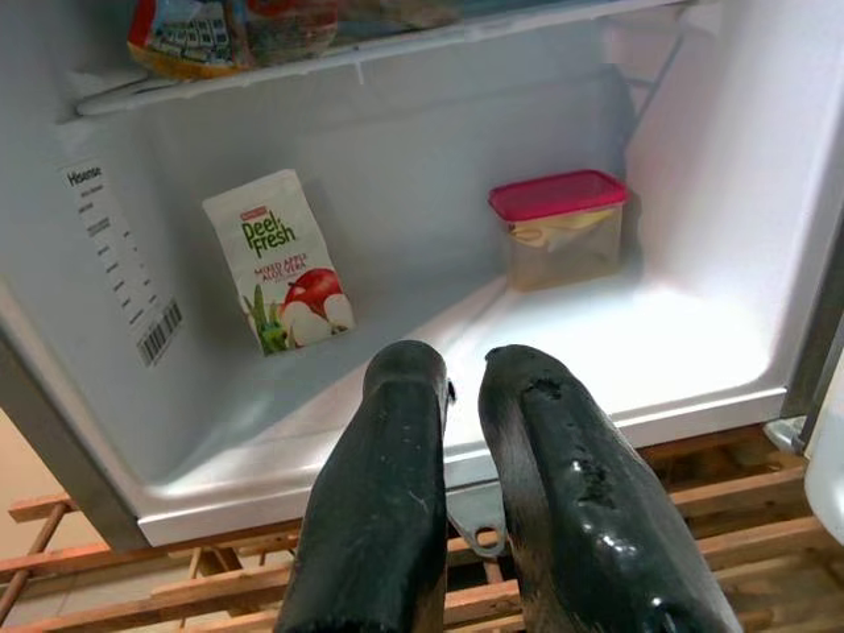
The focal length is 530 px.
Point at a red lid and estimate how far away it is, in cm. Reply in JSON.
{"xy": [558, 195], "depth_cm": 41.7}
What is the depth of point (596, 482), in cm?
6.1
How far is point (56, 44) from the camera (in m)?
0.298
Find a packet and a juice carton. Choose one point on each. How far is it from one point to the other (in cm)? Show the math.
Packet: pixel (199, 32), depth: about 30.9 cm
Juice carton: pixel (284, 257), depth: about 39.0 cm
Difference in the image plane: about 12.7 cm
Depth difference = 39.0 - 30.9 = 8.1 cm
Distance = sqrt(difference in the image plane^2 + depth difference^2) = sqrt(12.7^2 + 8.1^2) = 15.1 cm
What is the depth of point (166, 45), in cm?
30.7
